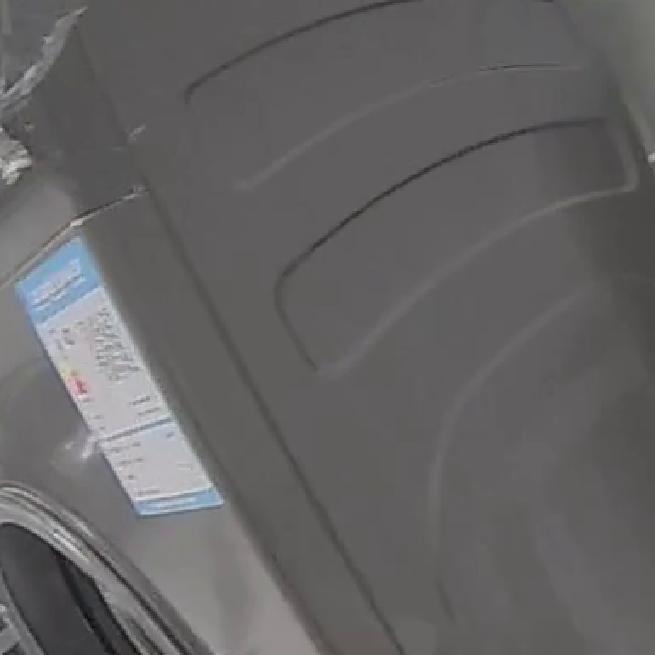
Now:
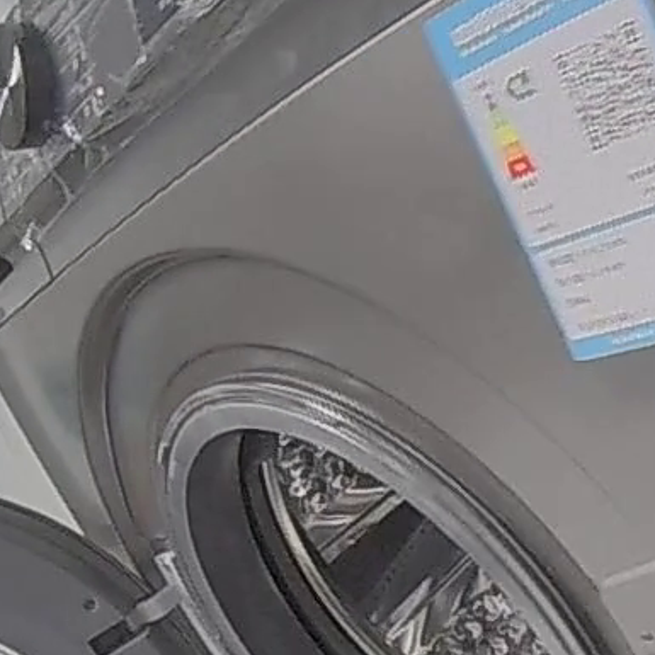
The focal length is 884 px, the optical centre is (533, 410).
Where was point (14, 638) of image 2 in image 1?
out of view
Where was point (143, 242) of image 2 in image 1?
out of view
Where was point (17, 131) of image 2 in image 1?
out of view
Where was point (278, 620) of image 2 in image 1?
out of view
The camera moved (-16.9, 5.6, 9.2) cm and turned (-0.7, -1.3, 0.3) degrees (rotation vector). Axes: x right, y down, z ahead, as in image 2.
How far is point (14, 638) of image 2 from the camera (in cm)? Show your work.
Same point in image 1: out of view, so can't triangulate
Depth by eye ≈ 51.4 cm
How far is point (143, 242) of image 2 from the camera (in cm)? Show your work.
Same point in image 1: out of view, so can't triangulate
Depth by eye ≈ 37.0 cm
